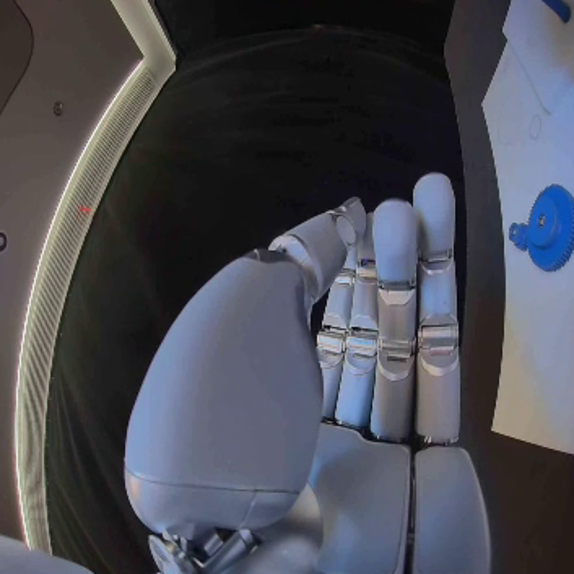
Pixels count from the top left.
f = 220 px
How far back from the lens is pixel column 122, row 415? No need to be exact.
~20 in
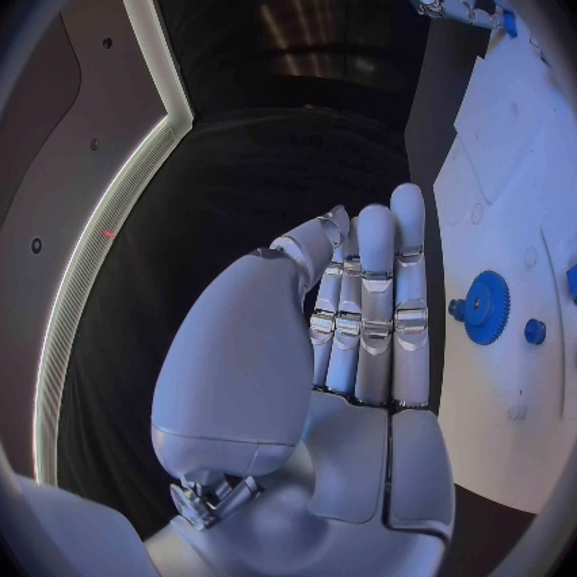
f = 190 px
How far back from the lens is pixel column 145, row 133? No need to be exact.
~32 in
